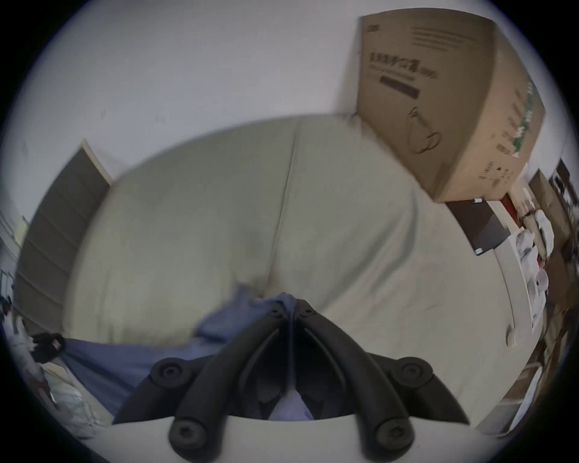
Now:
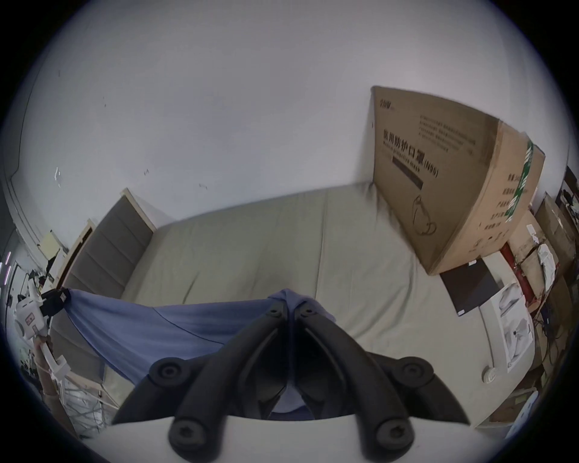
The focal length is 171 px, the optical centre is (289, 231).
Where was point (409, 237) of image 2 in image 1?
[403, 160]
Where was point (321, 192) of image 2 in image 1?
[294, 118]
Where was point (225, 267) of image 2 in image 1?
[170, 196]
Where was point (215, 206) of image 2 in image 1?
[173, 142]
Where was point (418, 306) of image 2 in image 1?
[429, 236]
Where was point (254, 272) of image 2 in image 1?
[202, 196]
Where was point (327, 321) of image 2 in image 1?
on the gripper
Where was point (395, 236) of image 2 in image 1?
[387, 157]
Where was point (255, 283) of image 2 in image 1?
[201, 207]
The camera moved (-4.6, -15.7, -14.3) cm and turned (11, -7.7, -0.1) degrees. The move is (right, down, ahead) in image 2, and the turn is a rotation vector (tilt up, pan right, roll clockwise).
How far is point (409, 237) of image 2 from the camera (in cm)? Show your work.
Same point in image 1: (403, 160)
Lens distortion: too large to triangulate
Depth by eye ~ 54.7 cm
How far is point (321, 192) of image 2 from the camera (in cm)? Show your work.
Same point in image 1: (294, 118)
Lens distortion: too large to triangulate
Depth by eye ~ 84.3 cm
